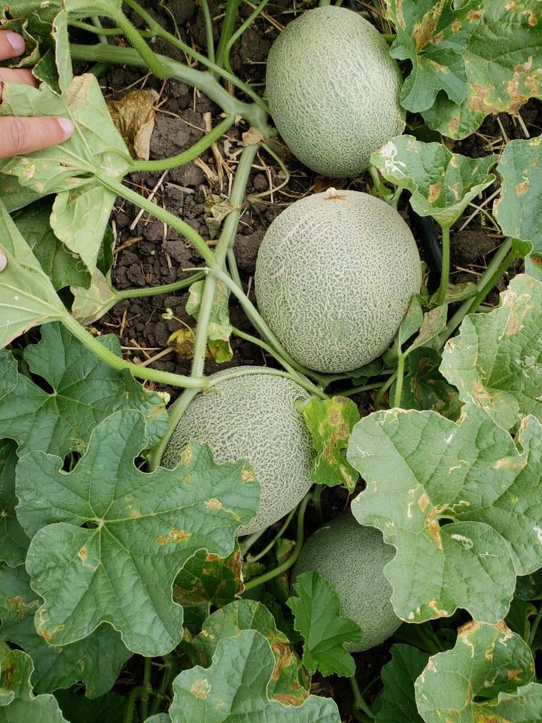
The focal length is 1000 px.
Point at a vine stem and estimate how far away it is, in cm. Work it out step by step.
Pixel: (129, 364)
Edge pixels: (59, 319), (202, 388)
Apparent size = √((202 − 59)² + (388 − 319)²) = 159 px
True size ≈ 12.0 cm
Depth = focal length × true size / apparent size = 1000 × 12.0 / 159 = 75.5 cm
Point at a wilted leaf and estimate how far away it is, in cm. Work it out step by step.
Pixel: (125, 534)
Edge pixels: (37, 613), (242, 462)
Apparent size = √((242 − 37)² + (613 − 462)²) = 255 px
True size ≈ 18.0 cm
Depth = focal length × true size / apparent size = 1000 × 18.0 / 255 = 70.6 cm
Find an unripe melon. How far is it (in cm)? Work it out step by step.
Pixel: (336, 278)
Edge pixels: (318, 370), (354, 190)
Apparent size = √((354 − 318)² + (370 − 190)²) = 184 px
True size ≈ 15.0 cm
Depth = focal length × true size / apparent size = 1000 × 15.0 / 184 = 81.5 cm
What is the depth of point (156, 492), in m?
0.71
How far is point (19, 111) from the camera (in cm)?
73.5
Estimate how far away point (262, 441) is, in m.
0.79
